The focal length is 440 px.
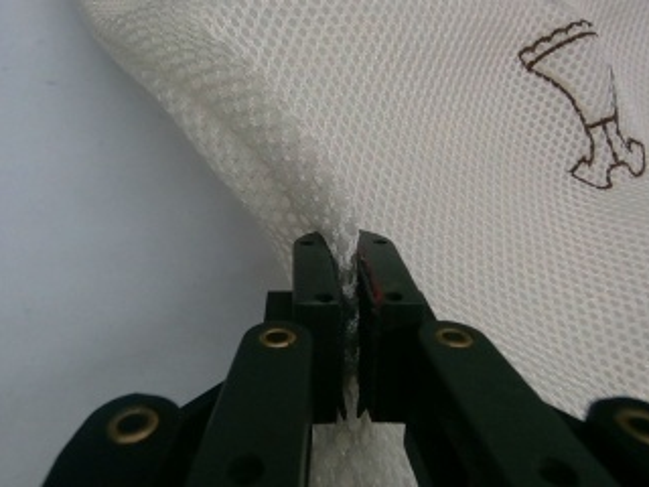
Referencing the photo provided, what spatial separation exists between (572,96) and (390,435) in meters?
0.179

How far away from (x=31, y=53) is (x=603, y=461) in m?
0.226

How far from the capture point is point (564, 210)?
0.611ft

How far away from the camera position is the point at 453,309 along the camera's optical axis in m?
0.155

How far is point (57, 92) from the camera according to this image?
17.0 cm

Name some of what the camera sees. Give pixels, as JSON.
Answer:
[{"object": "mesh", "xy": [433, 153]}]

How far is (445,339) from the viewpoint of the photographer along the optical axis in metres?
0.074

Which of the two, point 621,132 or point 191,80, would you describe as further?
point 621,132

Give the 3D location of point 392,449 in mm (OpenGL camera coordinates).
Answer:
(15, -45, -97)

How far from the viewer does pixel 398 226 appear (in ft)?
0.537

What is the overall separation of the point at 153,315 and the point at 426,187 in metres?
0.110

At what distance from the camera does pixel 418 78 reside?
0.600ft

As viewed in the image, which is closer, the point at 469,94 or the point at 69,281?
the point at 69,281

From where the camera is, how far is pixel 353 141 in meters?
0.168

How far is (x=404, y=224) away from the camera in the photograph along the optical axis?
16.5 cm

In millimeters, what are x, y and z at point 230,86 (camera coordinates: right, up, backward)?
(-25, 42, -116)

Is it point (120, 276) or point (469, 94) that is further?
point (469, 94)

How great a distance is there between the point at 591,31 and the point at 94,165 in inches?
9.05
